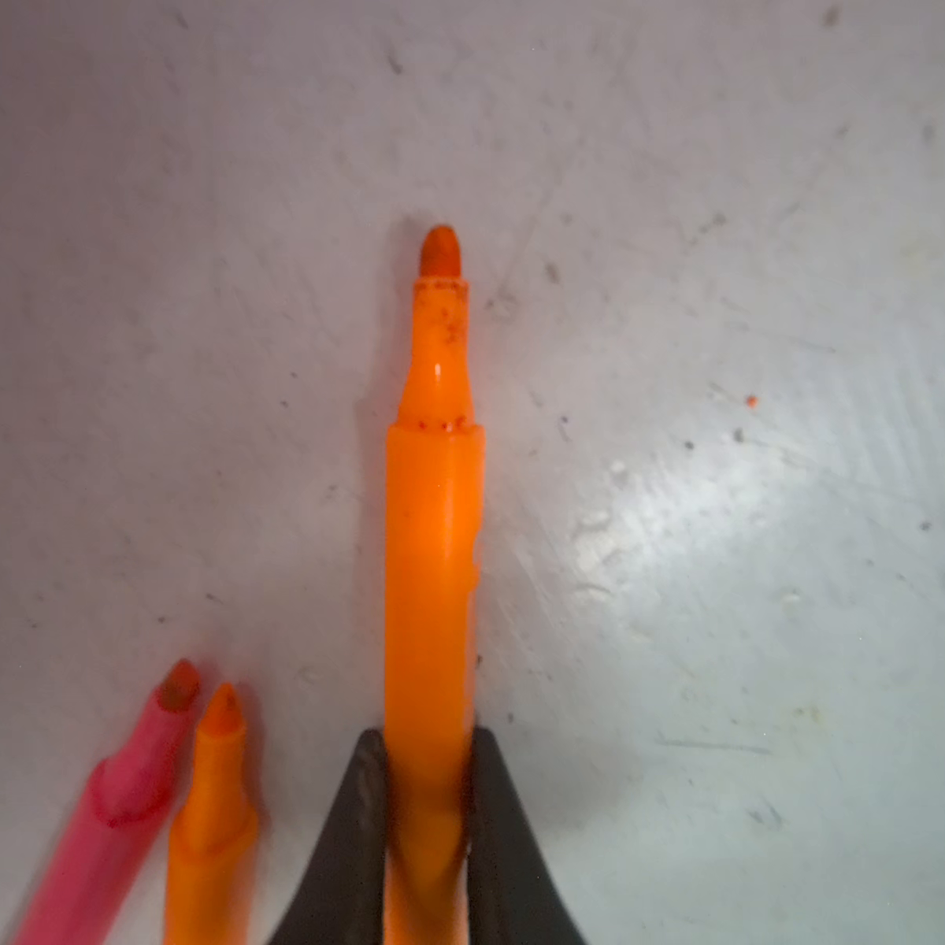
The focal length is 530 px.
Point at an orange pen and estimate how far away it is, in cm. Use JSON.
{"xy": [433, 513], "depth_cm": 7.3}
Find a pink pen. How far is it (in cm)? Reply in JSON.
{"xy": [128, 789], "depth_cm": 8.9}
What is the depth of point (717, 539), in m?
0.088
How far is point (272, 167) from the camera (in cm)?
7.8
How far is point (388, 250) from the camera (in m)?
0.080
